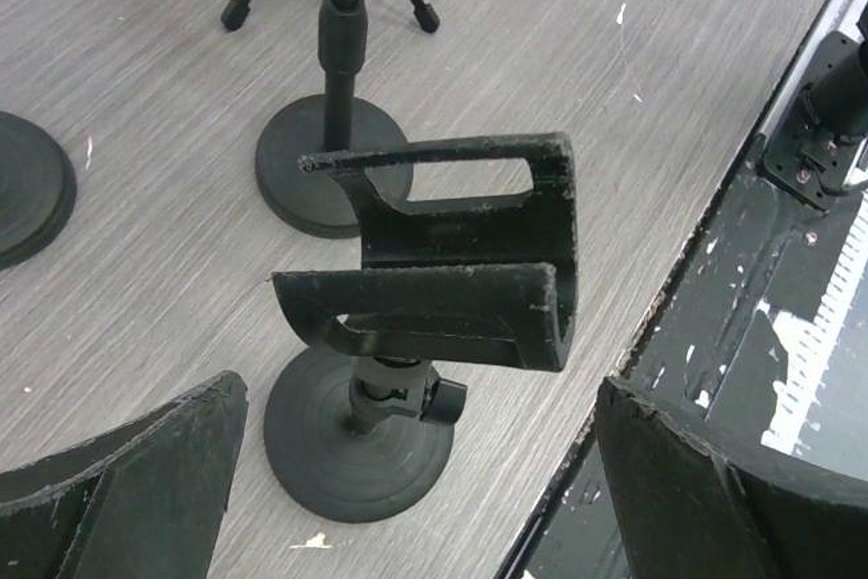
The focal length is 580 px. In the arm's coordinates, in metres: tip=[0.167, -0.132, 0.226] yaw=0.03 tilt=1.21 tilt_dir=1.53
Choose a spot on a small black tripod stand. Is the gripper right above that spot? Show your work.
Small black tripod stand: at (232, 19)
Going straight down, the gripper lands at: (422, 384)
Error right in the image ≈ -0.111 m
Error up in the image ≈ 0.313 m
Image right, in the arm's axes = (cos(yaw), sin(yaw)) = (cos(0.03), sin(0.03)) = (1.000, 0.030)
Image up, in the arm's axes = (-sin(yaw), cos(yaw)) = (-0.030, 1.000)
Move = error right × image right + error up × image up = -0.111 × (1.000, 0.030) + 0.313 × (-0.030, 1.000) = (-0.120, 0.310) m
New position = tip + move = (0.167, -0.132) + (-0.120, 0.310) = (0.047, 0.178) m
Distance to move = √((-0.120)² + 0.310²) = 0.332 m
Lined up (within 0.02 m)? 0.332 ≥ 0.02, so no
